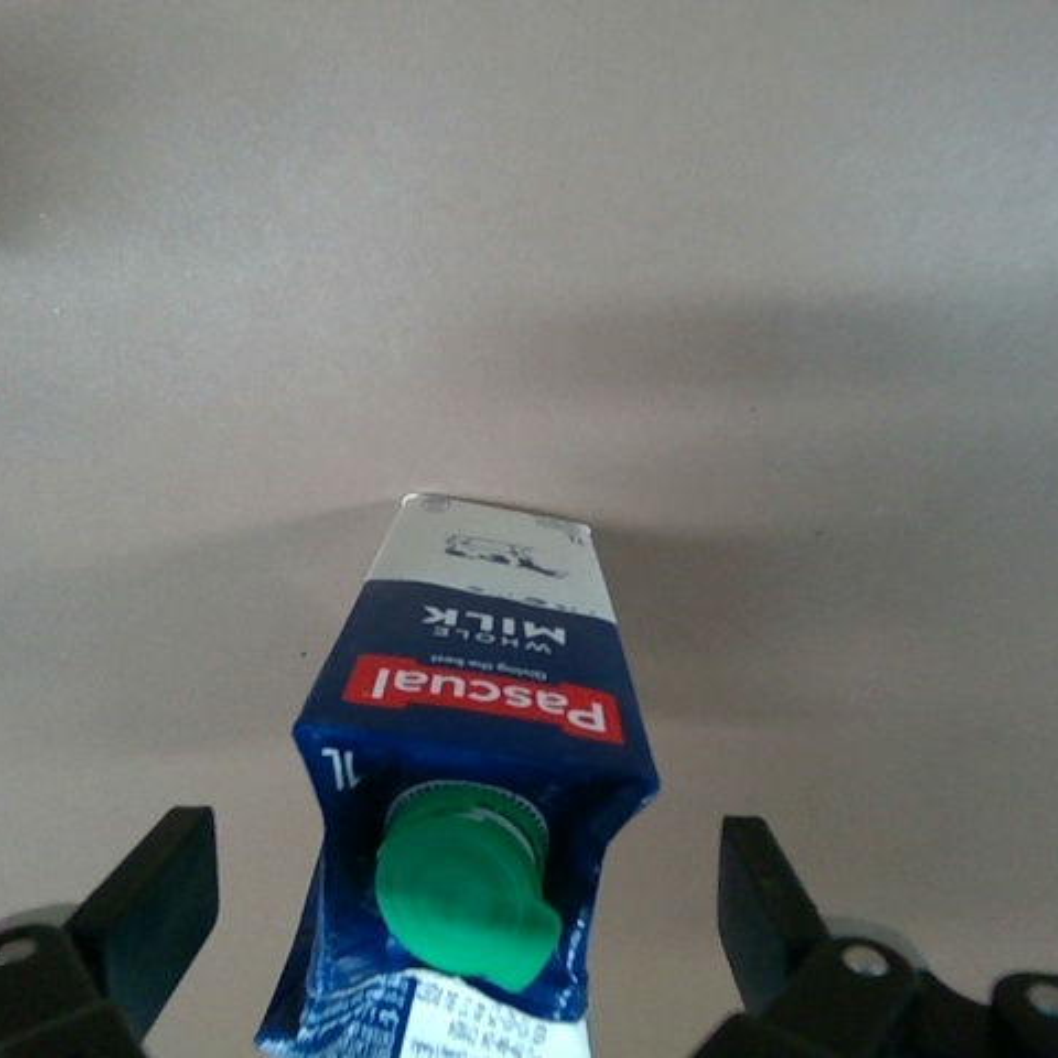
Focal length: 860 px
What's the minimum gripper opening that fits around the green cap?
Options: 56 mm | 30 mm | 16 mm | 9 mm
30 mm

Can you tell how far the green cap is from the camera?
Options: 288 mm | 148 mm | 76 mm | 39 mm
148 mm

